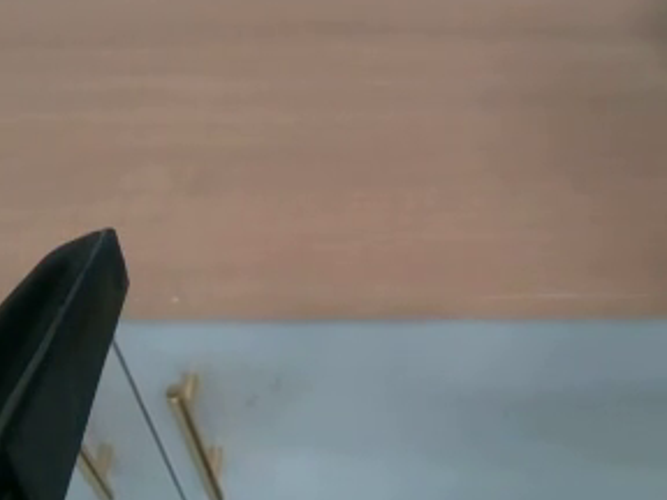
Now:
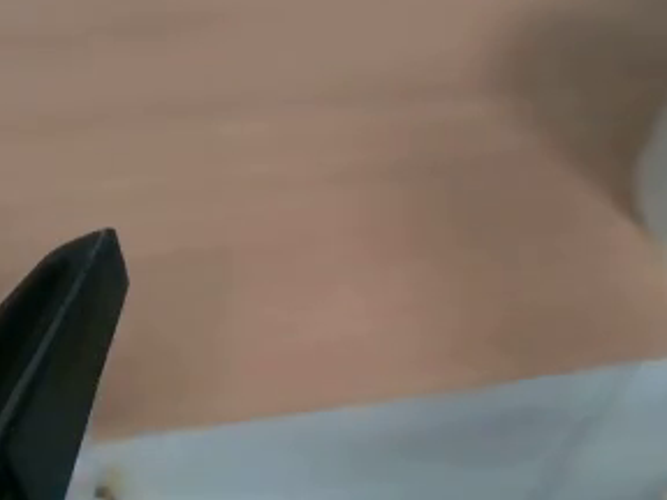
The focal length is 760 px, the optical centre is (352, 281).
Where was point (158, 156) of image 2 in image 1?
[293, 62]
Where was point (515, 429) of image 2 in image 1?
[647, 411]
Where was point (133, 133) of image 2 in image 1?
[270, 41]
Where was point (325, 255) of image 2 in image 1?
[457, 164]
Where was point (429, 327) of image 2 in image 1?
[568, 243]
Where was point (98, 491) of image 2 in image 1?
[178, 401]
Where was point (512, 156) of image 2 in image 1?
out of view
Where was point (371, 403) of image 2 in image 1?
[495, 309]
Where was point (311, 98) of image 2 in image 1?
[457, 28]
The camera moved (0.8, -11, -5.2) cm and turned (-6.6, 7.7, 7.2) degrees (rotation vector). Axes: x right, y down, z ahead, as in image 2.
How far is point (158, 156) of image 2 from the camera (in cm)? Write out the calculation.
Same point in image 1: (293, 62)
Lens distortion: small
With the camera's turn undone = (293, 62) rotated by (6.6, -7.7, -7.2) degrees = (149, -26)
Shift in y = -26 − 156 = -182 px
Pixels from centre = -26 − 281 = -307 px
Depth = (focal length × move down − pixels from centre × move ahead) ÷ shift = (760 × (-11) − (-307) × (-5.2)) ÷ (-182) = (-8360 − 1596.4) ÷ (-182) = -9956.4 ÷ (-182) = 54.7 cm
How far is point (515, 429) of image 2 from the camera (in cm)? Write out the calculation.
Same point in image 1: (647, 411)
Lens distortion: small
With the camera's turn undone = (647, 411) rotated by (6.6, -7.7, -7.2) degrees = (540, 289)
Shift in y = 289 − 429 = -140 px
Pixels from centre = 289 − 281 = 8 px
Depth = (focal length × move down − pixels from centre × move ahead) ÷ shift = (760 × (-11) − 8 × (-5.2)) ÷ (-140) = (-8360 − (-41.6)) ÷ (-140) = -8318.4 ÷ (-140) = 59.4 cm
